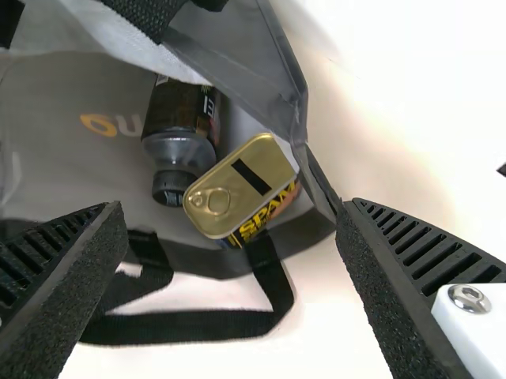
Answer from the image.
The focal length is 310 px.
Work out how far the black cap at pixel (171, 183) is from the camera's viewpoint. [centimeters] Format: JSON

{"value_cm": 25.6}

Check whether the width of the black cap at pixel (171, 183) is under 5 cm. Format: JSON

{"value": true}

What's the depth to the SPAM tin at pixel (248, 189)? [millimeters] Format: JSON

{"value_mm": 252}

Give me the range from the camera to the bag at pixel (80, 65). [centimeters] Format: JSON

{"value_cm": 35.0}

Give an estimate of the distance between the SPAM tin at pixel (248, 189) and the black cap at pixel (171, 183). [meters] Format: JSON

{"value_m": 0.064}

